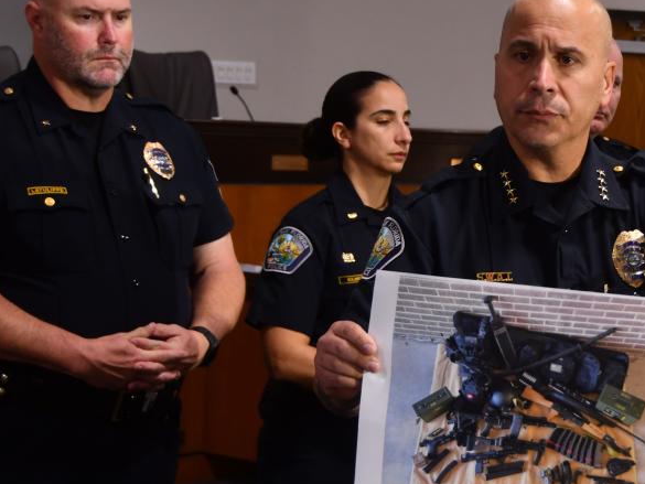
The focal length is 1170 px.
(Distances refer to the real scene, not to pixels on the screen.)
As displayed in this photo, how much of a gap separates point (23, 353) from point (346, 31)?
17.8 feet

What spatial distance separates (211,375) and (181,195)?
7.41ft

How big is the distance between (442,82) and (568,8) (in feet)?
19.0

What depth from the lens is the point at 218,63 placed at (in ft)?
22.8

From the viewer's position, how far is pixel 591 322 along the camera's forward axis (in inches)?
46.5

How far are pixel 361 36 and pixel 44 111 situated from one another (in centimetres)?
522

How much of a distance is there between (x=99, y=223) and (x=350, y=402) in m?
0.81

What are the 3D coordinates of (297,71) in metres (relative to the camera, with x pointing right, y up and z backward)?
(-0.15, 1.03, -7.04)

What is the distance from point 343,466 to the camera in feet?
7.00

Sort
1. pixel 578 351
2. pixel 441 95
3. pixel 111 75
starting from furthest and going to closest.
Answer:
pixel 441 95 > pixel 111 75 > pixel 578 351

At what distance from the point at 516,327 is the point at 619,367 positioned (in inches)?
4.4

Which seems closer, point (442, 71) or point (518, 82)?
point (518, 82)

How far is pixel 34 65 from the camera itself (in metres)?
2.08

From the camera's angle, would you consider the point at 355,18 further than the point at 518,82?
Yes

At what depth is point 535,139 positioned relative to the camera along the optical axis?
136 cm

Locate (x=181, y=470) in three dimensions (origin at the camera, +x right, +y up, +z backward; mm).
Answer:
(-509, -826, -4266)

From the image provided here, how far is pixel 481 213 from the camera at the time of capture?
141cm

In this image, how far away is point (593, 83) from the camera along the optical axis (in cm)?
136

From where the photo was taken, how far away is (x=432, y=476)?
1.23 meters

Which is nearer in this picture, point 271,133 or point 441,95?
point 271,133

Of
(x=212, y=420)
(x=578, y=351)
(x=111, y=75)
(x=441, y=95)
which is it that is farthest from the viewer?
(x=441, y=95)

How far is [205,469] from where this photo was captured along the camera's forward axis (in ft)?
14.2

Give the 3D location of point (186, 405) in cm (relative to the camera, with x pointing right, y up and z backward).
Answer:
(-49, -59, -424)
